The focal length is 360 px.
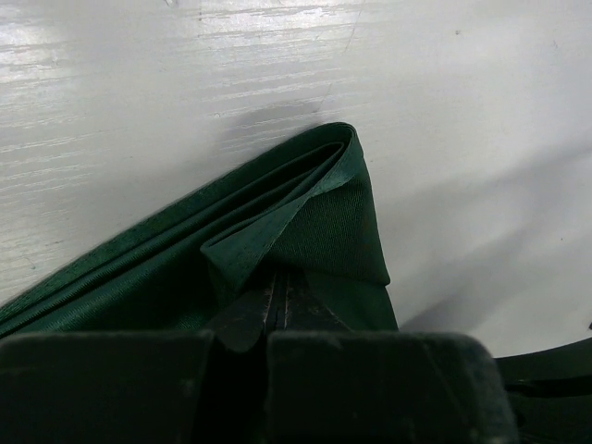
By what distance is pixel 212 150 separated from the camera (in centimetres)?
12.4

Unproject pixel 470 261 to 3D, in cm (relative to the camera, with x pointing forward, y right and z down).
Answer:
(21.2, 10.1, 2.0)

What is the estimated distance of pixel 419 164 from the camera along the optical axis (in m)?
0.17

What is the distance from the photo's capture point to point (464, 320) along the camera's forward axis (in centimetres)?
23.8

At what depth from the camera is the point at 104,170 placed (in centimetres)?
11.2

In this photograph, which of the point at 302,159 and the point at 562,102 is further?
the point at 562,102

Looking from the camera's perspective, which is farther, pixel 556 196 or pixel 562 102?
pixel 556 196

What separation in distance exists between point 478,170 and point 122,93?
0.16 m

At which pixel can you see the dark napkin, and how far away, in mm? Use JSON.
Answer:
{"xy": [305, 213], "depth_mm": 145}

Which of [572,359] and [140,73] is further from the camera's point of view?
[572,359]

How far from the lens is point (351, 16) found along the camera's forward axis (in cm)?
12.4

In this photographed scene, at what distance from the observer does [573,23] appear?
0.17 m

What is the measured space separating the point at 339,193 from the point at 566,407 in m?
0.12

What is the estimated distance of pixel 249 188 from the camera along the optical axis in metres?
0.13

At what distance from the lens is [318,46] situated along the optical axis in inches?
4.87

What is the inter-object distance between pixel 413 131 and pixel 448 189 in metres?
0.04

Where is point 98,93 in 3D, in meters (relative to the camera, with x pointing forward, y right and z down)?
(0.103, -0.058, -0.038)

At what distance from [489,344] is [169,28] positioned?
0.28 metres
